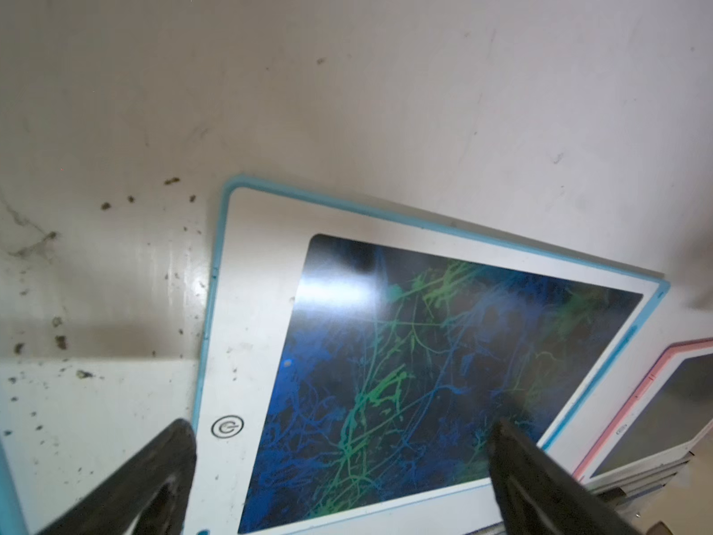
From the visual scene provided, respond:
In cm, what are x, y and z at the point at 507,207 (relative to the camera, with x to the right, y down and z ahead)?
(6.7, -2.5, 13.6)

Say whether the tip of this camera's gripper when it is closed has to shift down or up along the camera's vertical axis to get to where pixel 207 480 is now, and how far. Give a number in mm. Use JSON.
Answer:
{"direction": "down", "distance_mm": 45}

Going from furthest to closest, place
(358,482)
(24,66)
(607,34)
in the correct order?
(358,482), (607,34), (24,66)

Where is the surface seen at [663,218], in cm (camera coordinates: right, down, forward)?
(18.1, -2.7, 18.6)

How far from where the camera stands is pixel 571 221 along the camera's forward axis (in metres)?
0.16

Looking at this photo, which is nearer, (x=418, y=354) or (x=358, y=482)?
(x=418, y=354)

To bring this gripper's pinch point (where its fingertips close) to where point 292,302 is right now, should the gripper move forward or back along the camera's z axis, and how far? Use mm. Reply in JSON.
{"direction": "forward", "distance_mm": 19}

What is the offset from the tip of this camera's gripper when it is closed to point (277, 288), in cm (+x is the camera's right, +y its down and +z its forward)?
(-2.5, -4.3, 1.4)

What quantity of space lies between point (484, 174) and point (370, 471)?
6.73 inches

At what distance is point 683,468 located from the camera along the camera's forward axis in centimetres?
55.6

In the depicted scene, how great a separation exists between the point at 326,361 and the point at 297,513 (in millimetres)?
110

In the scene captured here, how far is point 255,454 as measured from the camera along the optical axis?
0.14 meters

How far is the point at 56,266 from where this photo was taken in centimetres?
8.1

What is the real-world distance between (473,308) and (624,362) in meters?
0.20

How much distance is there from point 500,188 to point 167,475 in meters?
0.15

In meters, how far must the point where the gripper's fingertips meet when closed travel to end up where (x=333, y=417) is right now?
0.06

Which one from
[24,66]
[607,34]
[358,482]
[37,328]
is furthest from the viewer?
[358,482]

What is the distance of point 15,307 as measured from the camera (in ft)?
0.27

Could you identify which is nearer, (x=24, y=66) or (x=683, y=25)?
(x=24, y=66)

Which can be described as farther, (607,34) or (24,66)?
(607,34)

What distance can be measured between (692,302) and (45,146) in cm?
39.8

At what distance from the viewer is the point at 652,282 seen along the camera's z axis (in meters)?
0.21

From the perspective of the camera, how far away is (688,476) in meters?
0.55

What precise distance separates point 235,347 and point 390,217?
76mm

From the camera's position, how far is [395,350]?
14.6 centimetres

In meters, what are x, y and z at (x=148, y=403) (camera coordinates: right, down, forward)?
(-0.081, 0.049, 0.112)

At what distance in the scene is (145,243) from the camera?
8.8 cm
